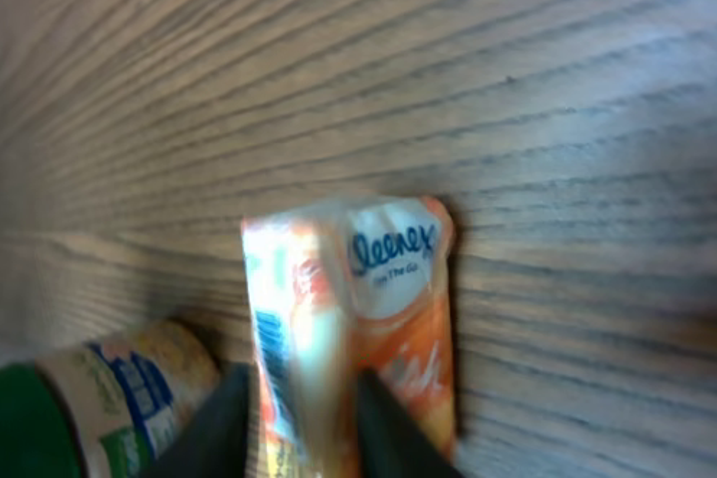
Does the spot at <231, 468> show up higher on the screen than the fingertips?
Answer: nope
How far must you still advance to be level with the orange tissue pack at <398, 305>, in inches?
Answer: about 0.5 in
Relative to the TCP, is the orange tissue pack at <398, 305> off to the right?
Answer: yep
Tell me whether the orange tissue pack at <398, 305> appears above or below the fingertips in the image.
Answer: above
